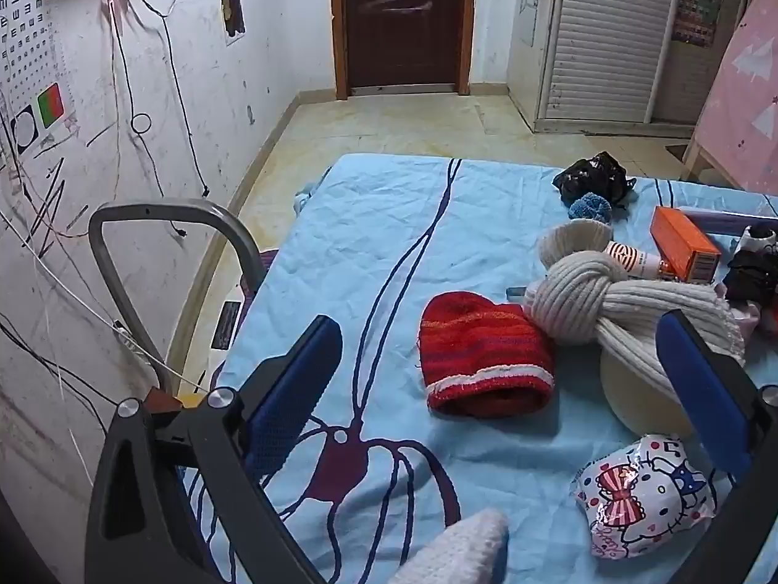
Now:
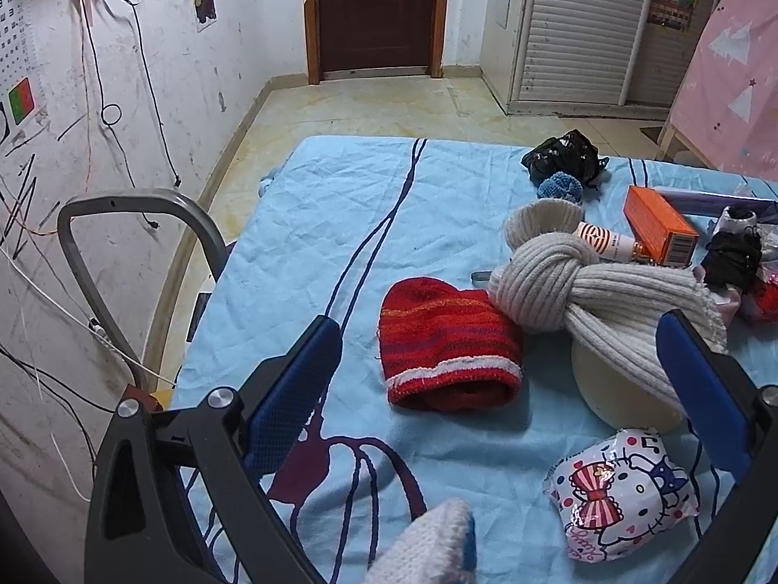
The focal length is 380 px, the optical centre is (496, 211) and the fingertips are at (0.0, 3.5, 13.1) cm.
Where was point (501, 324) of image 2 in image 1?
[535, 336]
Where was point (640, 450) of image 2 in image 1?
[662, 454]
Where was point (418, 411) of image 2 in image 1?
[456, 416]
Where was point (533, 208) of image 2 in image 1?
[566, 228]
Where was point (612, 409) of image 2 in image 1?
[637, 416]
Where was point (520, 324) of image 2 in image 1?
[553, 336]
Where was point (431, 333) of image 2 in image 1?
[469, 343]
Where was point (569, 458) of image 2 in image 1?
[596, 462]
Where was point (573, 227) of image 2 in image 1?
[603, 246]
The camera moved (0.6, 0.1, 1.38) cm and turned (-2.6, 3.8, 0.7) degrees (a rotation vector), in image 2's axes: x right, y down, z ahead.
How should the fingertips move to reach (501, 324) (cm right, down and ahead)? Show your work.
In image 1: (535, 336)
Lens distortion: too large to triangulate
Depth by eye: about 18.3 cm
Right of the camera: about 0.3 cm
Down from the camera: about 5.6 cm
From the fingertips = (right, down, depth) - fingertips = (0.3, 5.6, 18.3) - (0.0, 3.5, 13.1) = (0.3, 2.1, 5.2) cm
If I closed now, would that point be between the fingertips? no
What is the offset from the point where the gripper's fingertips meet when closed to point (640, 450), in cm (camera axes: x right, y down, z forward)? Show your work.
In image 1: (662, 454)
Lens distortion: too large to triangulate
Depth by eye: about 13.0 cm
Right of the camera: about 6.1 cm
Down from the camera: about 10.2 cm
From the fingertips = (right, down, depth) - fingertips = (6.1, 10.2, 13.0) - (0.0, 3.5, 13.1) = (6.1, 6.7, -0.1) cm
If I closed now, would that point be between the fingertips? no
